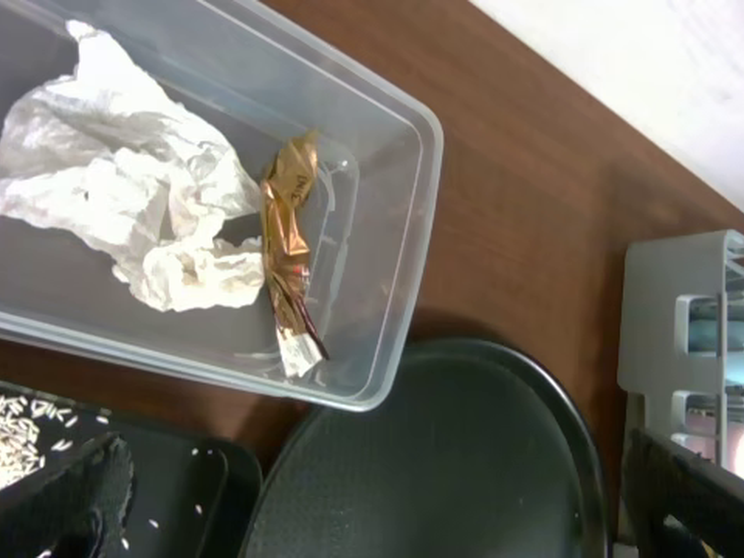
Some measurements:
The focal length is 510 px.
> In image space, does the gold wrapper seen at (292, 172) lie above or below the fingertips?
Above
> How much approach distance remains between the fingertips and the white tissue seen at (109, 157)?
19.4 cm
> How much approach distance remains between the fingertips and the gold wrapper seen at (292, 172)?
25.5 cm
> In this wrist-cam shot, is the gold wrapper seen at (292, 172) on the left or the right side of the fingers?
Left
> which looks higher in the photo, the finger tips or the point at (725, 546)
The finger tips
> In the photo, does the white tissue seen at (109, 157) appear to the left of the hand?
Yes
